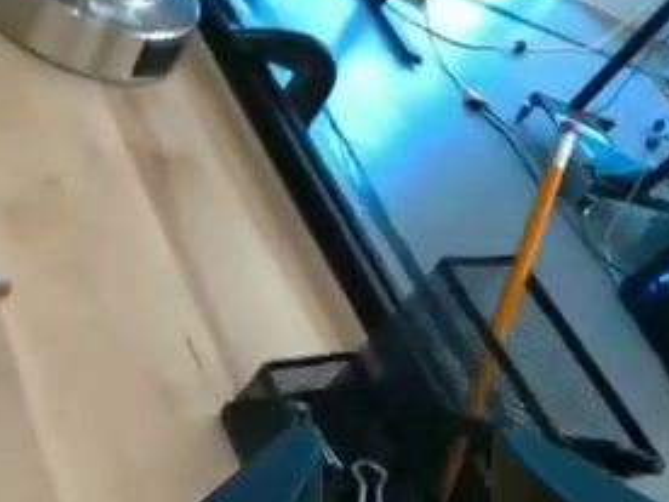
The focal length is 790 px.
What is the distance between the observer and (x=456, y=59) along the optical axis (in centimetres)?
340.3

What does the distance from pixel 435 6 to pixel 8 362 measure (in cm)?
363.4

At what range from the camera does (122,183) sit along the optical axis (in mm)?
384

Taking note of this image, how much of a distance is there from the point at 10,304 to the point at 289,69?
0.278 metres

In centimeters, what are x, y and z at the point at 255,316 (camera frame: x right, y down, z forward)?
(-3.7, 3.1, 37.2)

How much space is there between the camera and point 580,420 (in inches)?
11.48

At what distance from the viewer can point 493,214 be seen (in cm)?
260.7

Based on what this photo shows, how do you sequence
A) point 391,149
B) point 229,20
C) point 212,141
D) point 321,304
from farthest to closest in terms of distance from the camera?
point 391,149 → point 229,20 → point 212,141 → point 321,304

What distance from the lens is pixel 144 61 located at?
1.432 ft

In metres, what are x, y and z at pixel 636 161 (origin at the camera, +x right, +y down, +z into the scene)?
(1.270, -0.373, 3.329)

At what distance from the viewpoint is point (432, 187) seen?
248.8cm

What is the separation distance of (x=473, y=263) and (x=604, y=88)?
3.617m

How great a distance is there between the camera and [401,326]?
322 millimetres

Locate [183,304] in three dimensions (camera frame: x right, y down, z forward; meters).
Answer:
(-0.068, 0.024, 0.352)

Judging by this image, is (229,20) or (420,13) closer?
(229,20)

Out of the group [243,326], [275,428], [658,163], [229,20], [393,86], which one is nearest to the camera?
[275,428]

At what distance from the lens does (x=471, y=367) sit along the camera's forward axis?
11.74 inches

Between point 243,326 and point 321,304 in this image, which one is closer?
point 243,326

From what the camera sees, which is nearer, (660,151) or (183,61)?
(183,61)

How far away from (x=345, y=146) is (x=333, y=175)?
1.909 meters

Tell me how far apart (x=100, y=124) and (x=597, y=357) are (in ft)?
7.289

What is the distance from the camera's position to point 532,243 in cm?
33.5

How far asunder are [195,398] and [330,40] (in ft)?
8.552
